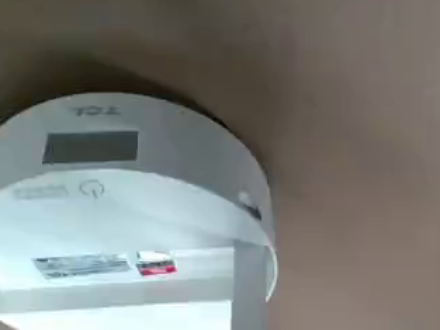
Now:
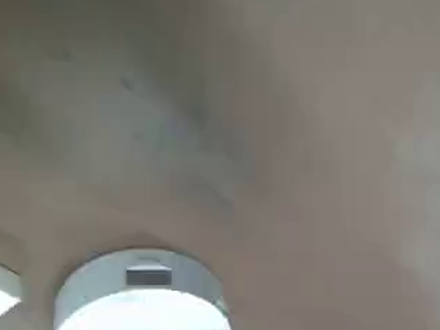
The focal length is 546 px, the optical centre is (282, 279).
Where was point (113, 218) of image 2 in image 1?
[12, 28]
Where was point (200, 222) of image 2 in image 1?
[188, 25]
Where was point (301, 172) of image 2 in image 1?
out of view
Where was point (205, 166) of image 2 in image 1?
out of view
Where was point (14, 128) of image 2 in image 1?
out of view
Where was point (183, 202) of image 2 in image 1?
out of view
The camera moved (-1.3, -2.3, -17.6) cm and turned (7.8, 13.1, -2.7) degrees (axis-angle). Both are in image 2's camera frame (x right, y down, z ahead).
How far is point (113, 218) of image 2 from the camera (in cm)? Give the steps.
Match in image 1: (12, 28)
Lens distortion: small
Corrected for the turn = (12, 28) rotated by (-7.8, -13.1, 2.7) degrees = (-131, 67)
Shift in x = -131 - 113 = -244 px
Pixels from centre = -131 - 282 = -413 px
Depth = (focal length * move right - pixels from centre * move ahead) / shift = (546 * (-1.3) - (-413) * (-17.6)) / (-244) = (-709.8 - 7268.8) / (-244) = -7978.6 / (-244) = 32.7 cm
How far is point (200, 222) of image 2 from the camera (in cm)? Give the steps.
Match in image 1: (188, 25)
Lens distortion: small
Corrected for the turn = (188, 25) rotated by (-7.8, -13.1, 2.7) degrees = (72, 91)
Shift in y = 91 - 222 = -131 px
Pixels from centre = 91 - 279 = -188 px
Depth = (focal length * move down - pixels from centre * move ahead) / shift = (546 * (-2.3) - (-188) * (-17.6)) / (-131) = (-1255.8 - 3308.8) / (-131) = -4564.6 / (-131) = 34.8 cm
